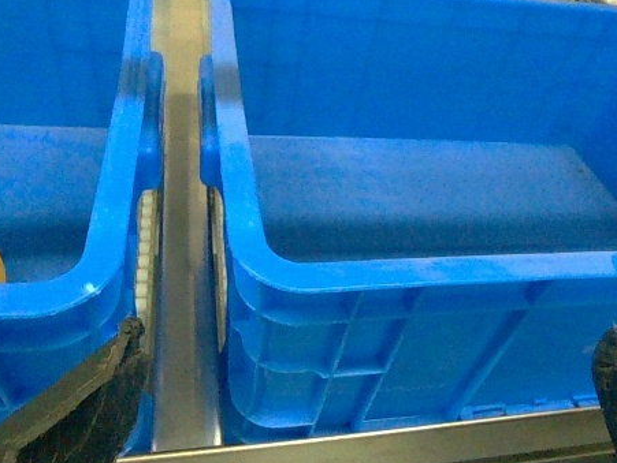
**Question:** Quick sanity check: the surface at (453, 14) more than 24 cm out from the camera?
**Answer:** yep

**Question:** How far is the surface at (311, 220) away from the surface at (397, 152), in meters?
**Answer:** 0.138 m

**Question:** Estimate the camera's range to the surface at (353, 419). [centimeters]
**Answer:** 32.1 cm

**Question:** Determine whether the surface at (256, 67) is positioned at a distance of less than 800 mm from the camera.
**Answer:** yep

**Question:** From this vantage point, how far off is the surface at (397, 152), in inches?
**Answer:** 22.0 in

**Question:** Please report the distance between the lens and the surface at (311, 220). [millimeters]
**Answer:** 481 mm

